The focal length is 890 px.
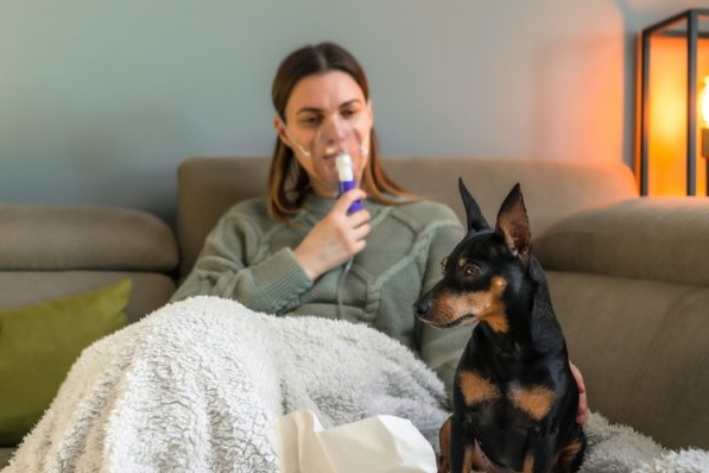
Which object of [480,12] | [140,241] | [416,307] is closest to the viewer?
[416,307]

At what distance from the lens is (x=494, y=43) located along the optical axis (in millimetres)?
2320

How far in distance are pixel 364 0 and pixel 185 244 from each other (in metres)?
0.78

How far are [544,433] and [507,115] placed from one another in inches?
55.0

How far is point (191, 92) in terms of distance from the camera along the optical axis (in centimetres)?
222

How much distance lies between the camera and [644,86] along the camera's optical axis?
2305mm

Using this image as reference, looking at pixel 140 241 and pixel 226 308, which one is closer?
pixel 226 308

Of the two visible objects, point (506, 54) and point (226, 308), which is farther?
point (506, 54)

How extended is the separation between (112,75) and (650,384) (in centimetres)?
148

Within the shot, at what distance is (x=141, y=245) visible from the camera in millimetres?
1952

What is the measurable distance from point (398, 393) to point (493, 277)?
0.39 metres

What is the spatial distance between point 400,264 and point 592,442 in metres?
0.55

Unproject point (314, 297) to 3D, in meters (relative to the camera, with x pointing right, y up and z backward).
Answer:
(-0.08, -0.12, -1.70)

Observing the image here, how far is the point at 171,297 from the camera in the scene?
1827mm

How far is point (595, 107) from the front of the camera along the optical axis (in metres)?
2.36

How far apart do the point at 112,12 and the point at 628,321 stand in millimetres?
1439

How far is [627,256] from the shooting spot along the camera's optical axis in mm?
1608

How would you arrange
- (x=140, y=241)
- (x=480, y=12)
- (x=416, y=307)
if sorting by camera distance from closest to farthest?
(x=416, y=307) → (x=140, y=241) → (x=480, y=12)

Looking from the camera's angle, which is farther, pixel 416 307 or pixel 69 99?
pixel 69 99

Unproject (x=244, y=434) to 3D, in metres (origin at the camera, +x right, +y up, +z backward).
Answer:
(-0.12, -0.22, -0.99)

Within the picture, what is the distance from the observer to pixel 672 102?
2.38 metres

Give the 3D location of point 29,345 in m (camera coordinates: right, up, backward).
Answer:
(-0.60, -0.20, -1.66)

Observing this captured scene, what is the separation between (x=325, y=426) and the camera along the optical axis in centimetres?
124
